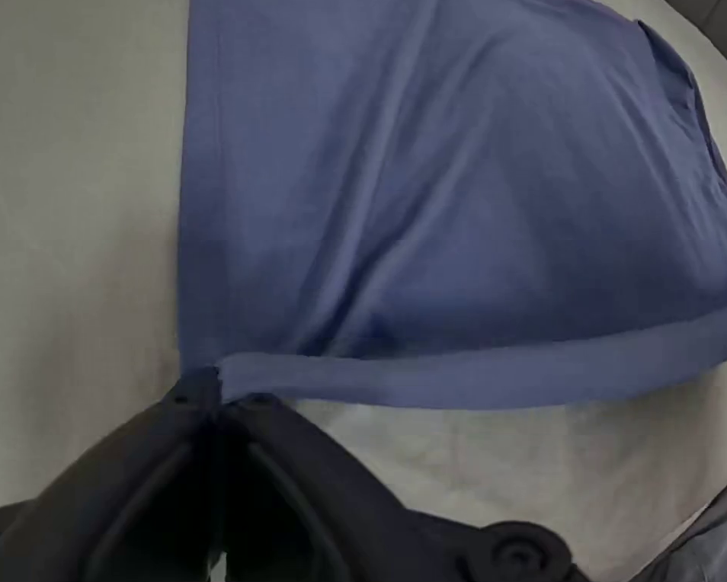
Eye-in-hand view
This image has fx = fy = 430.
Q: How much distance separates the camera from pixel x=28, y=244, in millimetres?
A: roughly 150 mm
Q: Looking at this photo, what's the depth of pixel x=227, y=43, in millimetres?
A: roughly 232 mm
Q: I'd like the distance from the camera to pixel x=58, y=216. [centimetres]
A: roughly 15.9 cm
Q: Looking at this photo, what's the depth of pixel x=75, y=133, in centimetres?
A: roughly 17.3 cm
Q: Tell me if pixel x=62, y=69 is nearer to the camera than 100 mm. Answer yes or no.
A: no
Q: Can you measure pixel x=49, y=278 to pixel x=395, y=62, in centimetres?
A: roughly 25.4 cm
